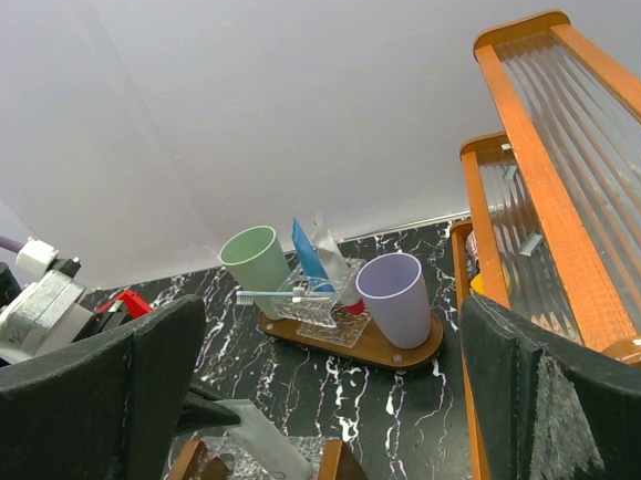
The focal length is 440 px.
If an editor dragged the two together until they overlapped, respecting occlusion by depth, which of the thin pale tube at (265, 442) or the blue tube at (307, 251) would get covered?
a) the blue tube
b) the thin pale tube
a) the blue tube

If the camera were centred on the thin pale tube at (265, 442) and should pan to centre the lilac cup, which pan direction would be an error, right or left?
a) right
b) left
b) left

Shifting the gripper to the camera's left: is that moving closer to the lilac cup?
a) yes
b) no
b) no

